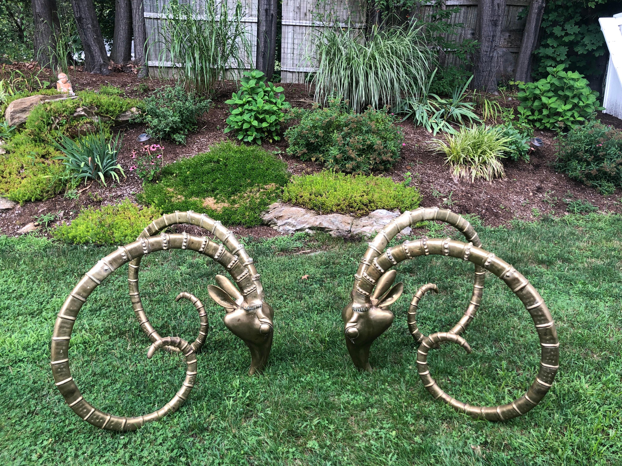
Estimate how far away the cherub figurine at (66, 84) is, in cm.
604.7
